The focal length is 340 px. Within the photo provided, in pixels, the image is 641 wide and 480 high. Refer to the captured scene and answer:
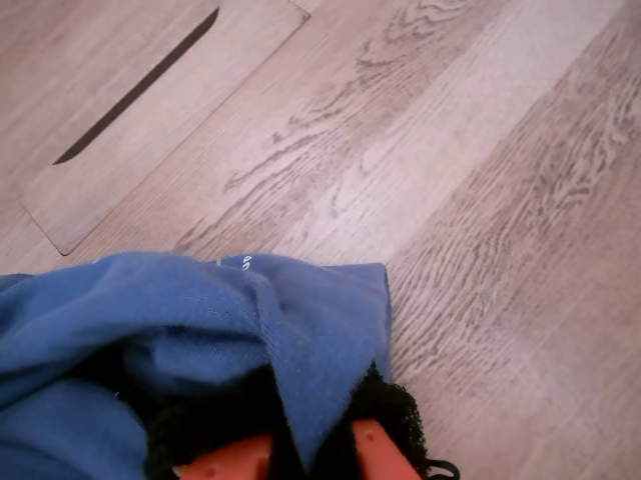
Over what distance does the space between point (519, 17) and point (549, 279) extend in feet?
0.739

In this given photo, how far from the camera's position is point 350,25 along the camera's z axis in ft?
1.018

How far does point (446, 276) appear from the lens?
0.245 meters

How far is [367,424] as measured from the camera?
0.082 m

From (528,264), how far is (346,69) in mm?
213

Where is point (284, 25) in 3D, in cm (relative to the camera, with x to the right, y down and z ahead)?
(-0.6, -20.1, 32.1)

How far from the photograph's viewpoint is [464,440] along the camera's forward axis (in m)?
0.216

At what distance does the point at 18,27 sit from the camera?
37.6 centimetres

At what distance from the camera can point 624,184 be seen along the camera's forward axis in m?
0.243

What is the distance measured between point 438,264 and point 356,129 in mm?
127

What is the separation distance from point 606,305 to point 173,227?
0.319 meters

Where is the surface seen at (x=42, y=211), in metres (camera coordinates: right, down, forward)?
(-0.225, -0.025, 0.308)

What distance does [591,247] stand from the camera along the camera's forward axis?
0.236 meters

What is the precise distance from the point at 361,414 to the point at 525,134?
272mm

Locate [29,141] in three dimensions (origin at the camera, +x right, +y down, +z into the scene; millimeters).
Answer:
(-255, -95, 332)

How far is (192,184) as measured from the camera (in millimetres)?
294

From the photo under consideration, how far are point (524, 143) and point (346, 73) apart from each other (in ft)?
0.503

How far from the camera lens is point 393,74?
29.2 centimetres
